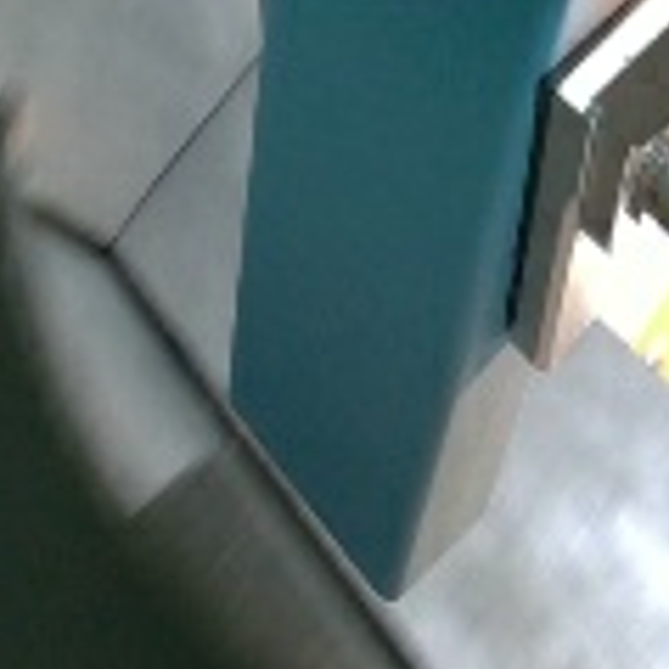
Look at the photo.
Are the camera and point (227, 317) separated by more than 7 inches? Yes.
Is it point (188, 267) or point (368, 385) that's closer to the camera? point (368, 385)
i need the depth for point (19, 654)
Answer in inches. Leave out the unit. 5.1
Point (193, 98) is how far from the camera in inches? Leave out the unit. 20.7
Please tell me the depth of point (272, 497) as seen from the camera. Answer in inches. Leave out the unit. 15.2
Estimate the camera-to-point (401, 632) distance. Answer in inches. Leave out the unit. 13.5
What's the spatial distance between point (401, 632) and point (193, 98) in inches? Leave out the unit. 11.3
